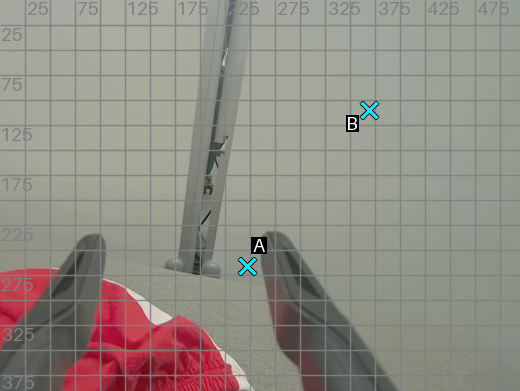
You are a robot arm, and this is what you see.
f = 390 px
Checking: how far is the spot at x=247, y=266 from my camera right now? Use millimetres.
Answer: 781
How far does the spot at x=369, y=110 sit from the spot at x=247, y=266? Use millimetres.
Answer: 356
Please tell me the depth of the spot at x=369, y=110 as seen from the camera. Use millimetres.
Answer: 705
